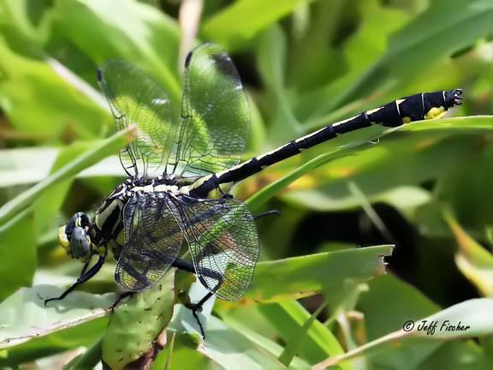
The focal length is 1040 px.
Tell me the distance from the camera to the broad green leaf near [313, 273].
13.2 cm
